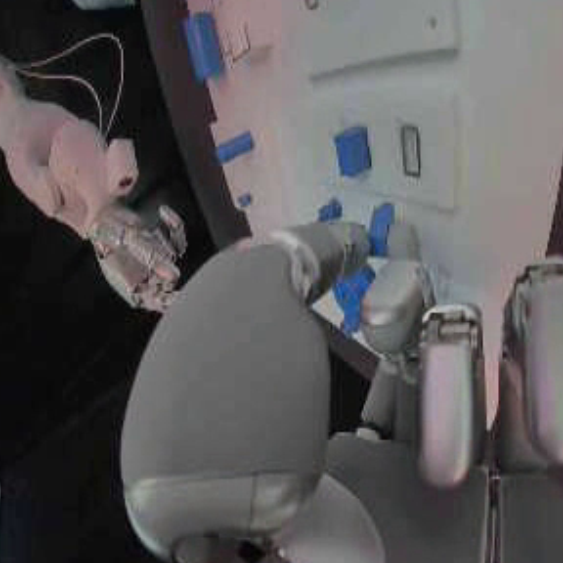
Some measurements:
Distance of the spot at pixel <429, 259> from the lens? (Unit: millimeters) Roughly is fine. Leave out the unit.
157
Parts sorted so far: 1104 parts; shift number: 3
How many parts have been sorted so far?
So far, 1104 parts have been sorted.
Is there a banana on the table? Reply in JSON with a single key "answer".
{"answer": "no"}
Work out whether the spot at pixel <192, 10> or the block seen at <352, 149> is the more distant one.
spot at pixel <192, 10>
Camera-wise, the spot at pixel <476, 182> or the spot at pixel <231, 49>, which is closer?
spot at pixel <476, 182>
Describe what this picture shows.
A large grey robot hand reaches over a pale table with several blue pieces on it, while another robot hand hangs over a dark area to the left.
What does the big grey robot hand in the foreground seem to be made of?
It seems to be made of smooth grey plastic with some metal parts.
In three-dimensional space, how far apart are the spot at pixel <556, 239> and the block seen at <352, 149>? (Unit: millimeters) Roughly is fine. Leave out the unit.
118
